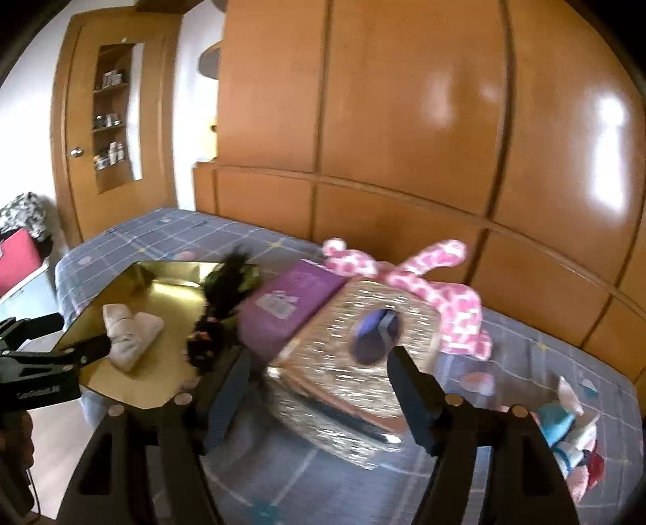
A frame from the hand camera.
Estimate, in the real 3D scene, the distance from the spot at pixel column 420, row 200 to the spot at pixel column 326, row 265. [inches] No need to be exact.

It's about 10 inches.

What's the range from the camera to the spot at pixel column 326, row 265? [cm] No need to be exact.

Estimated at 35 centimetres.

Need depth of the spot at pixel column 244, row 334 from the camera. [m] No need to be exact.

Roughly 0.25 metres.

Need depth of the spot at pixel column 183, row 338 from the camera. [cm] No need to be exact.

Its depth is about 32 centimetres.

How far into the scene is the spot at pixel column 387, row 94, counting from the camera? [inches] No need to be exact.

15 inches or so.

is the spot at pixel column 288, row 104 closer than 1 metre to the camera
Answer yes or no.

Yes

